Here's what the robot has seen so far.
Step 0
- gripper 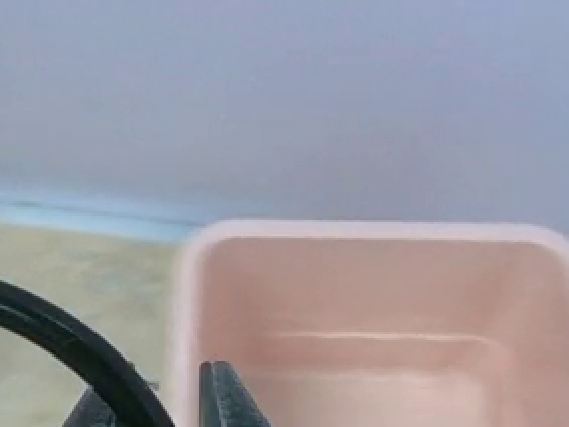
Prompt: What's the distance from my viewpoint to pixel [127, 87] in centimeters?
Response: 53.7 cm or so.

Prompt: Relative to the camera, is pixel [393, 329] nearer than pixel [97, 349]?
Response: No.

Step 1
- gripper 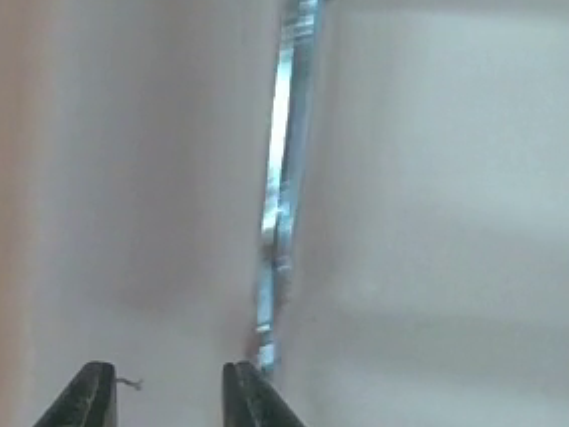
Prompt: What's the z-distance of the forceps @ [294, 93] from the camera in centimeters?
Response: Around 20.3 cm.

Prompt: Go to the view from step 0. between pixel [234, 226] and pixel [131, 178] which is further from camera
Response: Pixel [131, 178], I'd say.

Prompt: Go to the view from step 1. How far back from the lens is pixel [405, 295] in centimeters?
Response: Estimated at 20.7 cm.

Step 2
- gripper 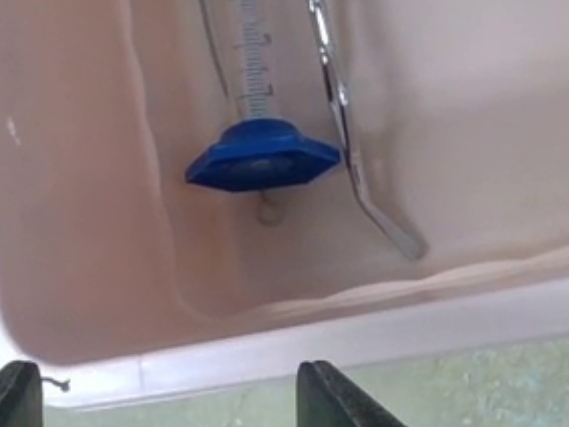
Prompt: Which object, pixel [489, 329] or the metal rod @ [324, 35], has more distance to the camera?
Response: The metal rod @ [324, 35] is more distant.

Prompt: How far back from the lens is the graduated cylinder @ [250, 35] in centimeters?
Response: 33.6 cm from the camera.

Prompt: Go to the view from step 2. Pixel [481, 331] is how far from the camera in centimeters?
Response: Maybe 19.2 cm.

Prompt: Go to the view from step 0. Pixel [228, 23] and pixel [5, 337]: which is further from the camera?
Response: Probably pixel [5, 337].

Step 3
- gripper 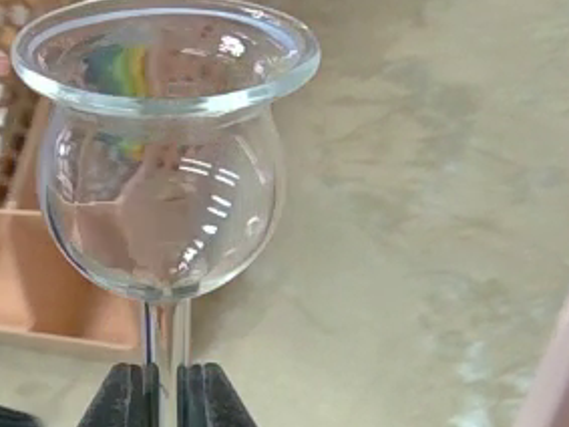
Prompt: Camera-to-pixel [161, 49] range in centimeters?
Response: 15.3 cm or so.

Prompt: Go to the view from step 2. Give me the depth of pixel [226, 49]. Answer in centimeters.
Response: Approximately 36.5 cm.

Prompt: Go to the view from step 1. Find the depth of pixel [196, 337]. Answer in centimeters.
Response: 20.3 cm, roughly.

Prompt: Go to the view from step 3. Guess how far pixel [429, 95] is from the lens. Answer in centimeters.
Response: It's 52.8 cm away.

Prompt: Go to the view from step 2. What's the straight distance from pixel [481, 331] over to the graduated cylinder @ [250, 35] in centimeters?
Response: Close to 17.9 cm.

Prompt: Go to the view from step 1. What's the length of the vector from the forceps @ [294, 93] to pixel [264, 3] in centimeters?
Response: Around 2.1 cm.

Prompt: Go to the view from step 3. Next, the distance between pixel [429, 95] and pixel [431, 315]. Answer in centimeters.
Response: Around 13.5 cm, point to point.

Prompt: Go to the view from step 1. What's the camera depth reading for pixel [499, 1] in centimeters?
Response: Roughly 20.6 cm from the viewpoint.

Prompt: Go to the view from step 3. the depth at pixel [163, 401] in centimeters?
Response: About 12.6 cm from the camera.

